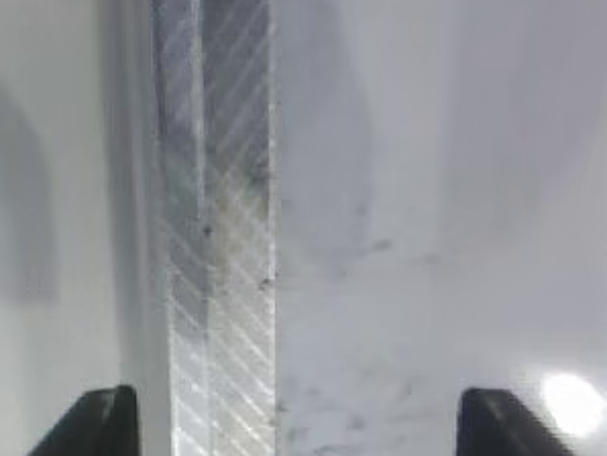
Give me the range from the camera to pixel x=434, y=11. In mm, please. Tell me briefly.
Measured from the camera, pixel x=434, y=11 is 136 mm away.
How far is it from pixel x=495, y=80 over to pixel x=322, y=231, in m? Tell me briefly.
The direct distance between pixel x=495, y=80 and pixel x=322, y=231 works out to 0.03 m.
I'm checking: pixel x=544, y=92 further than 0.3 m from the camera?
no
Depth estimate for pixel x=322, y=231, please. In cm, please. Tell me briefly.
In this image, the depth of pixel x=322, y=231 is roughly 14 cm.
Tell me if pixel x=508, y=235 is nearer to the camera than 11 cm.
no
